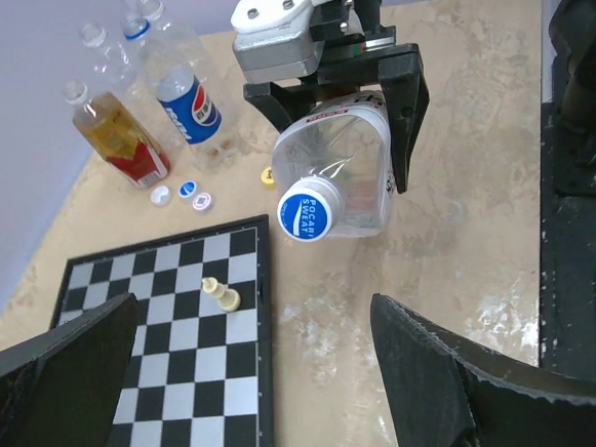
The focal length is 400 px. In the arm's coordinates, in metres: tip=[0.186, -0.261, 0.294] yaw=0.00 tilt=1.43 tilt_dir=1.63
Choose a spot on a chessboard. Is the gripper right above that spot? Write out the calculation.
Chessboard: at (193, 415)
Spot straight below the gripper: (377, 417)
Offset right in the picture: about -0.179 m
Offset up in the picture: about 0.009 m
Picture right, in the arm's axes = (cos(yaw), sin(yaw)) = (cos(0.00), sin(0.00)) = (1.000, 0.000)
Picture up, in the arm's axes = (-sin(yaw), cos(yaw)) = (0.000, 1.000)
Move = offset right * picture right + offset up * picture up = -0.179 * (1.000, 0.000) + 0.009 * (0.000, 1.000) = (-0.179, 0.009) m
New position = tip + move = (0.186, -0.261) + (-0.179, 0.009) = (0.007, -0.252) m
Distance to move = sqrt((-0.179)^2 + 0.009^2) = 0.179 m
Lined up (within 0.02 m)? 0.179 >= 0.02, so no
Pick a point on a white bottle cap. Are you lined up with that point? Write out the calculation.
White bottle cap: at (310, 209)
Spot straight below the gripper: (377, 417)
Offset right in the picture: about 0.017 m (measured parallel to the ground, though from here the point appears left of the landing spot)
Offset up in the picture: about 0.061 m
Picture right, in the arm's axes = (cos(yaw), sin(yaw)) = (cos(0.00), sin(0.00)) = (1.000, 0.000)
Picture up, in the arm's axes = (-sin(yaw), cos(yaw)) = (0.000, 1.000)
Move = offset right * picture right + offset up * picture up = 0.017 * (1.000, 0.000) + 0.061 * (0.000, 1.000) = (0.017, 0.061) m
New position = tip + move = (0.186, -0.261) + (0.017, 0.061) = (0.203, -0.200) m
Distance to move = sqrt(0.017^2 + 0.061^2) = 0.063 m
Lined up (within 0.02 m)? 0.063 >= 0.02, so no
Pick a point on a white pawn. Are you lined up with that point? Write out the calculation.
White pawn: at (228, 297)
Spot straight below the gripper: (377, 417)
Offset right in the picture: about -0.136 m
Offset up in the picture: about 0.123 m
Picture right, in the arm's axes = (cos(yaw), sin(yaw)) = (cos(0.00), sin(0.00)) = (1.000, 0.000)
Picture up, in the arm's axes = (-sin(yaw), cos(yaw)) = (0.000, 1.000)
Move = offset right * picture right + offset up * picture up = -0.136 * (1.000, 0.000) + 0.123 * (0.000, 1.000) = (-0.136, 0.123) m
New position = tip + move = (0.186, -0.261) + (-0.136, 0.123) = (0.050, -0.138) m
Distance to move = sqrt((-0.136)^2 + 0.123^2) = 0.183 m
Lined up (within 0.02 m)? 0.183 >= 0.02, so no
